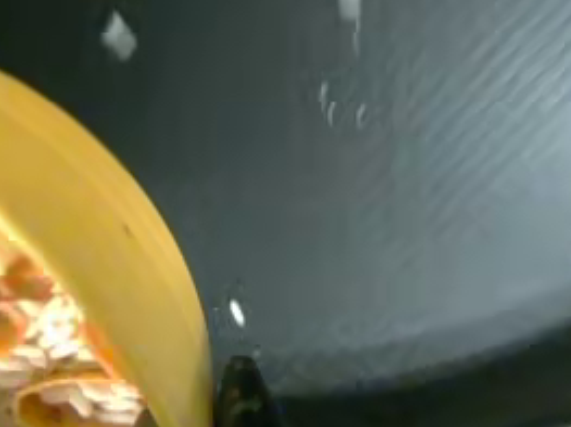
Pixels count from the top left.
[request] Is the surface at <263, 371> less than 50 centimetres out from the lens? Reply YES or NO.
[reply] YES
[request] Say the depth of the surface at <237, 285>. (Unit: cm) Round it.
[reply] 18 centimetres
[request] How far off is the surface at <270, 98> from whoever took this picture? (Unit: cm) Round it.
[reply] 16 centimetres
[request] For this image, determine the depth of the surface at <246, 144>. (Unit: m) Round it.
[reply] 0.17 metres
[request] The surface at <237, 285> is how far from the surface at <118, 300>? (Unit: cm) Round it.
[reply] 10 centimetres
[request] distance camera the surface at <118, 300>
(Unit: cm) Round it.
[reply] 8 centimetres
